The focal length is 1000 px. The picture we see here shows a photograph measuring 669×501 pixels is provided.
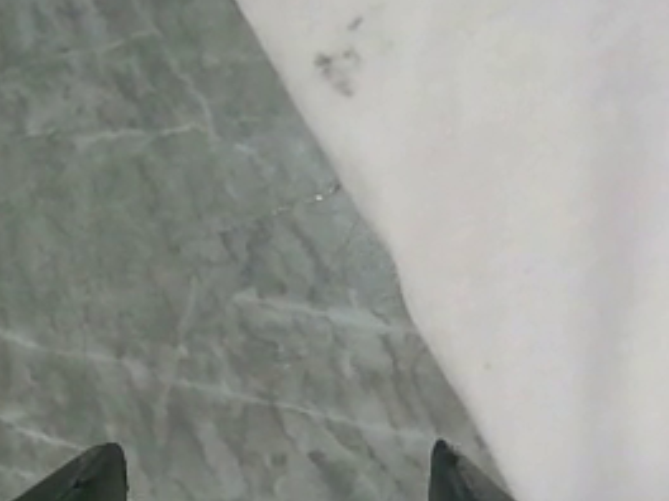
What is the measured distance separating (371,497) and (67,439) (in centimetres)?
10.8

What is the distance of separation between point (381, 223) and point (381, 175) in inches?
0.50

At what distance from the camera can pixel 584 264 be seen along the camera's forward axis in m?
0.25

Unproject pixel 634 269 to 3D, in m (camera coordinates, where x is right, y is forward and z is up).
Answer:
(0.073, 0.245, -0.005)

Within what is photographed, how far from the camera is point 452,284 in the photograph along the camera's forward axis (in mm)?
259

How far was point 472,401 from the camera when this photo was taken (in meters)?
0.26

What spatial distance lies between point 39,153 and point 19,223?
0.03 m

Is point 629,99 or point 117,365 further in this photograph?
point 117,365

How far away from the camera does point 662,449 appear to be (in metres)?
0.24

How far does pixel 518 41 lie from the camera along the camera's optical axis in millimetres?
256

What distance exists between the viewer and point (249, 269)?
0.970 ft

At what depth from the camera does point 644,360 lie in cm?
24.2

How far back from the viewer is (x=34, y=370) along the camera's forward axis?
1.075ft

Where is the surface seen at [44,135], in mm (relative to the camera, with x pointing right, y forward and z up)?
(-96, 332, 38)

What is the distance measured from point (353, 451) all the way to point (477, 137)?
9.3 cm

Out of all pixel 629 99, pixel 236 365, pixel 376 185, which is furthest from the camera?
pixel 236 365

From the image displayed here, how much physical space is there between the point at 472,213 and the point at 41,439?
0.16 meters

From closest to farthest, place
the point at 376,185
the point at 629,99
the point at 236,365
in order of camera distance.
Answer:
the point at 629,99
the point at 376,185
the point at 236,365

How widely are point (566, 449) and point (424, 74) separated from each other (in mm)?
103

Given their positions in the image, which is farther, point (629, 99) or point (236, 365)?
point (236, 365)

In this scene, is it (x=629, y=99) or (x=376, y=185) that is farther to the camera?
(x=376, y=185)

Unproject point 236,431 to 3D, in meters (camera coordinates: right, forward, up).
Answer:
(-0.029, 0.294, -0.054)

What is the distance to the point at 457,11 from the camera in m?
0.26
